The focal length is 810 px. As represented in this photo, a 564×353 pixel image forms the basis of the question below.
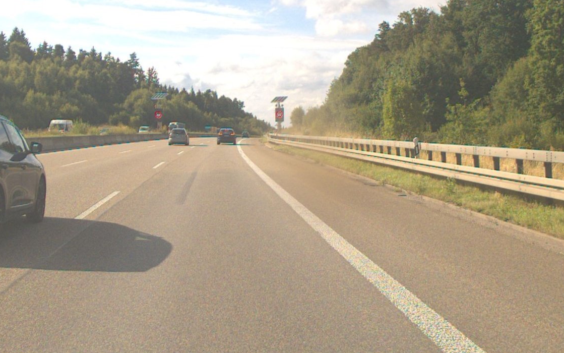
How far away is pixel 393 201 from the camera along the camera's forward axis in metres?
18.0

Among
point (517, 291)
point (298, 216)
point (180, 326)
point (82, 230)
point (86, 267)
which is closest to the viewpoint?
point (180, 326)

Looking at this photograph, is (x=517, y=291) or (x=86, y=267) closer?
(x=517, y=291)

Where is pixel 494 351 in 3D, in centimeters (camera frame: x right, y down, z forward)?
(146, 115, 585)

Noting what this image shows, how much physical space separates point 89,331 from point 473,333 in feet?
9.59

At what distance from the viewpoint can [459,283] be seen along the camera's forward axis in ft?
28.1

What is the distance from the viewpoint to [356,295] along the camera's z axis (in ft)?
25.6

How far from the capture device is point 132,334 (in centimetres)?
612

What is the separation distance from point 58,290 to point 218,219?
255 inches

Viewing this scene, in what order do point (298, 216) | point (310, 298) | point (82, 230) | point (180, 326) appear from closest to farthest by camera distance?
point (180, 326) → point (310, 298) → point (82, 230) → point (298, 216)

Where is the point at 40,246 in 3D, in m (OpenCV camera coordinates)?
(-3.08, 0.85, 10.25)

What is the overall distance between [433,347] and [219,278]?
2972mm

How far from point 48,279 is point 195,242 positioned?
3158 millimetres

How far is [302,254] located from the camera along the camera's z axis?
33.1ft

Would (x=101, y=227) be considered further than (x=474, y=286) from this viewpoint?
Yes

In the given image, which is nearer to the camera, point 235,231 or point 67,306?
point 67,306

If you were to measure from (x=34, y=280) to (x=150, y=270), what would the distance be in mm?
1232

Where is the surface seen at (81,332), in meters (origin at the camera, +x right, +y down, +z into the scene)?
(-1.50, 1.11, 6.07)

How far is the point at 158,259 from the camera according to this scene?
9.60m

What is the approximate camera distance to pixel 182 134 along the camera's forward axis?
73.8 m

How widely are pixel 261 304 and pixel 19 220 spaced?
533cm

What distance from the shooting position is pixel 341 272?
894cm

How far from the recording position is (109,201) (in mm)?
16746
